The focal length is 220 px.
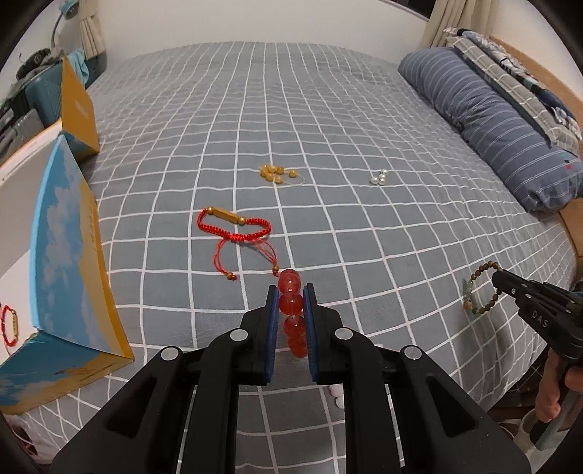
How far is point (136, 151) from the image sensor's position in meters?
0.29

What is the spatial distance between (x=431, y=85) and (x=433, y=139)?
40.5 centimetres

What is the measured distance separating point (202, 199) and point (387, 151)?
0.32m

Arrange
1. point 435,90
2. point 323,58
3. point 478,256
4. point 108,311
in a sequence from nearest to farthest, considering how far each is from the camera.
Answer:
point 108,311, point 478,256, point 435,90, point 323,58

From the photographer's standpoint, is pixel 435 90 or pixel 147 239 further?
pixel 435 90

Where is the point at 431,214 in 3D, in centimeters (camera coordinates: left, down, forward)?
(-20.1, -3.5, 27.3)

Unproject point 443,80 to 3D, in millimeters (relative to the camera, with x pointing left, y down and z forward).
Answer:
(-573, -589, 522)

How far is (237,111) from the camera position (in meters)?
0.39

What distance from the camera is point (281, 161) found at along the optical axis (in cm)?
29.5

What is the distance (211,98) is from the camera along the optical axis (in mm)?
425

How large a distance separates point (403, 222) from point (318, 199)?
0.367 feet

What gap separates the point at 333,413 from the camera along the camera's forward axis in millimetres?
137

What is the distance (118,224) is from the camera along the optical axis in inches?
8.04

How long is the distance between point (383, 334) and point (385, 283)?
0.05 meters

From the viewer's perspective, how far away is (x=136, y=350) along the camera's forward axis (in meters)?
0.14

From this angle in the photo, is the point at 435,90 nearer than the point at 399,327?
No

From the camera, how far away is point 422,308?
0.20m
